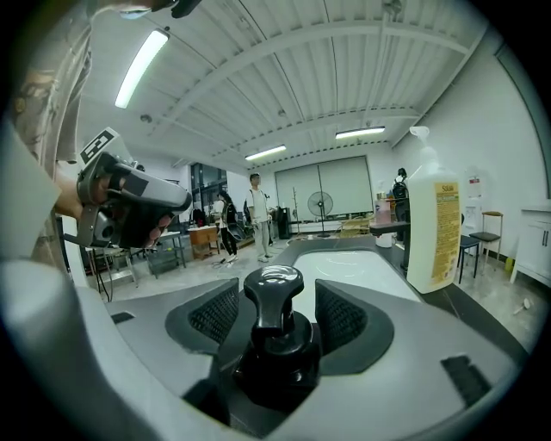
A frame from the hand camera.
What is the distance between the camera and the spot at pixel column 271, row 176? A rough figure will do.
Roughly 16 feet.
Tell me the distance between the camera and the spot at pixel column 240, row 144. A rough figure will do.
Roughly 11 feet.
How far does the spot at pixel column 338, row 203 lie from the point of view of this shot? A rough figure will do.
Roughly 14 feet.
If you measured straight from the spot at pixel column 303, row 160 to the spot at pixel column 387, row 236 with a ruler, what would you get? A rough figure will do.
Roughly 15 feet.
